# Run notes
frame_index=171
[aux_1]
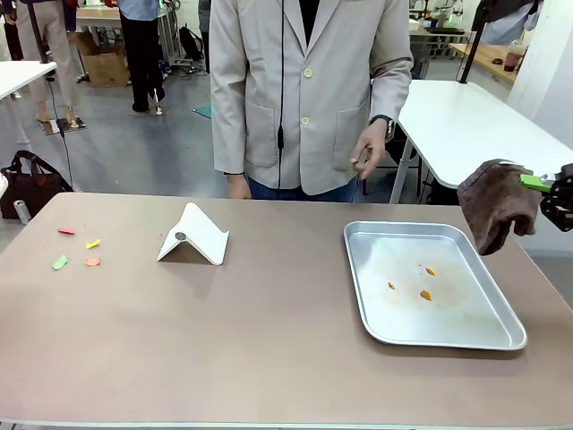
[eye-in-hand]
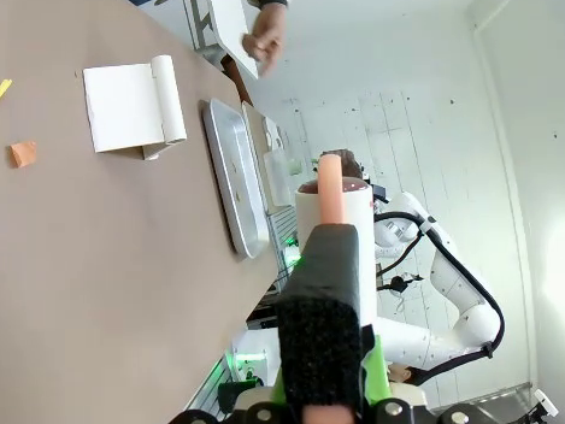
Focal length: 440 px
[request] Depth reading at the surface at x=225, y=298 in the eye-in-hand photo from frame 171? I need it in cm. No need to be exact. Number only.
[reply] 80
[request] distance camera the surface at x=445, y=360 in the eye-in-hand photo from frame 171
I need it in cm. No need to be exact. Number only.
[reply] 105
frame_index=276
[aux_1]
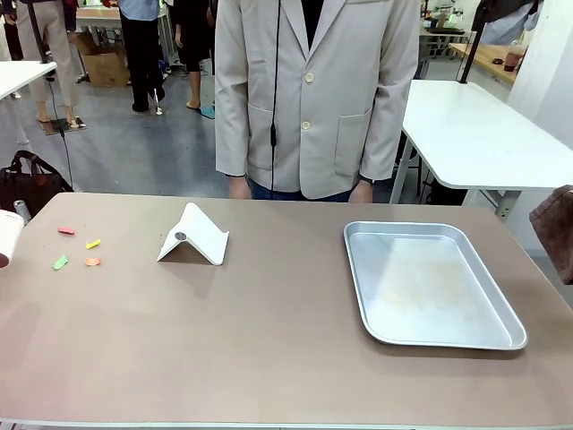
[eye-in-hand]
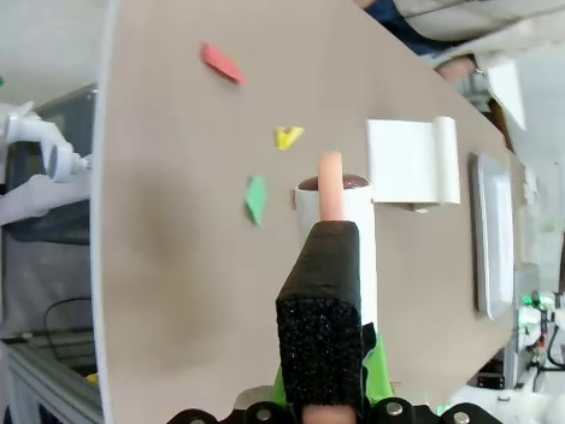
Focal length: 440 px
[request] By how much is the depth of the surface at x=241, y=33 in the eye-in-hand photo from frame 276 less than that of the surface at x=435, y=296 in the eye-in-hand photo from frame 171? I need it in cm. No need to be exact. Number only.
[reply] 347
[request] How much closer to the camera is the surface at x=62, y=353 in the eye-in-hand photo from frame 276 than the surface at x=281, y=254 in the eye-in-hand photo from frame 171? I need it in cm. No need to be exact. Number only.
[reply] 138
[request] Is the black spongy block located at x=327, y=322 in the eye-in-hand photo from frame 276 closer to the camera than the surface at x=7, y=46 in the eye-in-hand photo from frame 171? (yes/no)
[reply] yes
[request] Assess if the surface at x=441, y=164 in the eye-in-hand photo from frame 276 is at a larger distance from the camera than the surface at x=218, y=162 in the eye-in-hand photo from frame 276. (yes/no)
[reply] yes
